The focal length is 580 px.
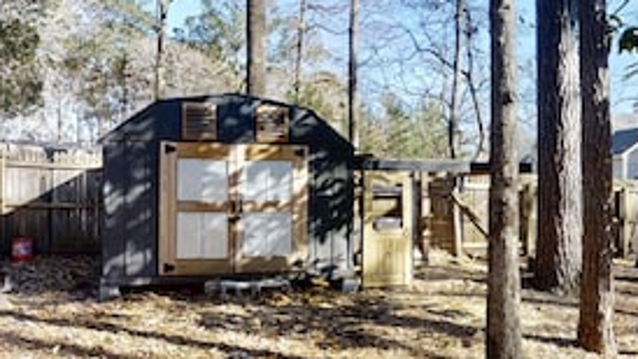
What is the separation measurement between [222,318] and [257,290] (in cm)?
124

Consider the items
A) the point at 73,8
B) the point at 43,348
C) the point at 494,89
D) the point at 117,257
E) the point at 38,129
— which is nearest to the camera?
the point at 494,89

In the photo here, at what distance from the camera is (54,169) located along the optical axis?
10.7 m

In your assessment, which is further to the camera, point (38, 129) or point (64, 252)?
point (38, 129)

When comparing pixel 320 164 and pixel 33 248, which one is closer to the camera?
pixel 320 164

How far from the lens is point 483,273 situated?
851 cm

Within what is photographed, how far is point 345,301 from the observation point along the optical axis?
6812 mm

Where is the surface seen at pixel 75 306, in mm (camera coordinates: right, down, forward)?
(-2649, 1407, 6533)

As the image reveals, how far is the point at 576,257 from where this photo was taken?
6.56 m

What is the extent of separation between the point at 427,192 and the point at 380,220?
3386 mm

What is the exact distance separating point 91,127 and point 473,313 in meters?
23.9

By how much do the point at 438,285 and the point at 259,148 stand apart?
297 cm

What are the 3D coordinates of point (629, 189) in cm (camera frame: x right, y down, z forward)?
(578, 20, 1033)

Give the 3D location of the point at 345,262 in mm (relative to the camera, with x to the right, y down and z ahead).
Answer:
(390, 1115, 7707)

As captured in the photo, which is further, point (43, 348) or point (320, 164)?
point (320, 164)

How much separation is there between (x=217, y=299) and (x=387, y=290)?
2.13m

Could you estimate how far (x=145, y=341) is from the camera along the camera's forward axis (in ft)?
17.2

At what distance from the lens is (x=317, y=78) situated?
22018mm

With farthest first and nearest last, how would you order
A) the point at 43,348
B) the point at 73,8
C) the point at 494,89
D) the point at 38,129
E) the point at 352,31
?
the point at 38,129, the point at 73,8, the point at 352,31, the point at 43,348, the point at 494,89

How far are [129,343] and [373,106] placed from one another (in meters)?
18.3

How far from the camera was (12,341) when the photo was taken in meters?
5.19

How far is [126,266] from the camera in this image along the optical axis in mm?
7030

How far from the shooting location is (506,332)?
12.7 feet
